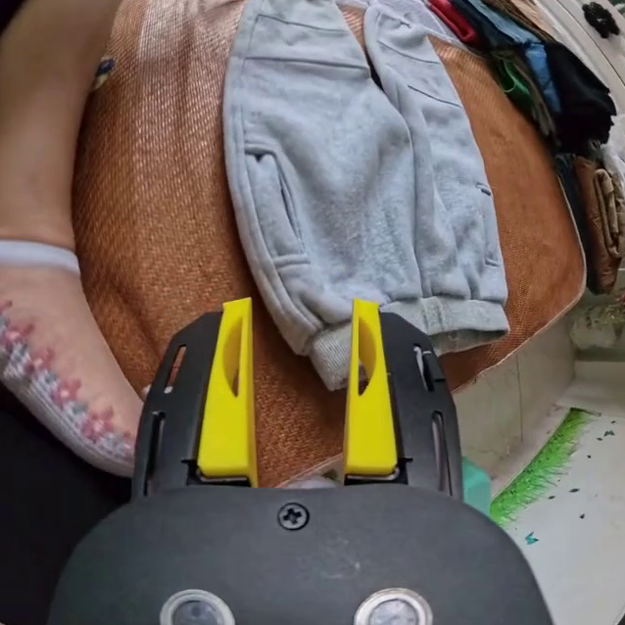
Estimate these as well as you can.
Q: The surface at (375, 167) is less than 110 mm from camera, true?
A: no
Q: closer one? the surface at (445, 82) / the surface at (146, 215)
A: the surface at (146, 215)
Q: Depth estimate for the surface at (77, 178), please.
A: 169 mm
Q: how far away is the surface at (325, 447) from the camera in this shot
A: 233 mm
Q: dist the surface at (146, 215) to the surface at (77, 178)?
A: 84 mm
